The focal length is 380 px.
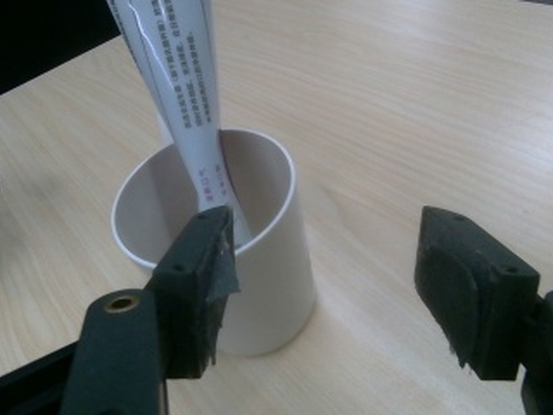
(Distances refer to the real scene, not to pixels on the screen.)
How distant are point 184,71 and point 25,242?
24.2 centimetres

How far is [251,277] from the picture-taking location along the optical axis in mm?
149

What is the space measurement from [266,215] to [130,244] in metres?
0.082

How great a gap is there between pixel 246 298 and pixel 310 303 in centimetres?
5.6

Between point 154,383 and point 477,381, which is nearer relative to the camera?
point 154,383

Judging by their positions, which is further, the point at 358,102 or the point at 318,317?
the point at 358,102

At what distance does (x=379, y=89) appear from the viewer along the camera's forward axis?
13.32 inches

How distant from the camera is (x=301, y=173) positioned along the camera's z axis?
0.287 meters

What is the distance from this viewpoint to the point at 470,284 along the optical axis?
0.073 m

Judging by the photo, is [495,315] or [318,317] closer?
[495,315]

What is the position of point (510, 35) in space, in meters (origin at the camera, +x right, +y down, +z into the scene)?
(0.230, -0.169, 0.357)

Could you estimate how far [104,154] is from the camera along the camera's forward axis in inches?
13.88

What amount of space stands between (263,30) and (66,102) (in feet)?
0.800

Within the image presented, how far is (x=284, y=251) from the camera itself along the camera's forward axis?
15.3 centimetres

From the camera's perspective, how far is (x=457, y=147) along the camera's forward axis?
0.274 metres

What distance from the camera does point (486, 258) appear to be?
71mm

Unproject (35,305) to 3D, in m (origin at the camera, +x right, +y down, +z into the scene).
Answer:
(-0.161, 0.065, 0.256)

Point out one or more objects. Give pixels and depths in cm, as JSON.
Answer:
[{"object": "cup", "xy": [273, 286], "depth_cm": 16.3}]
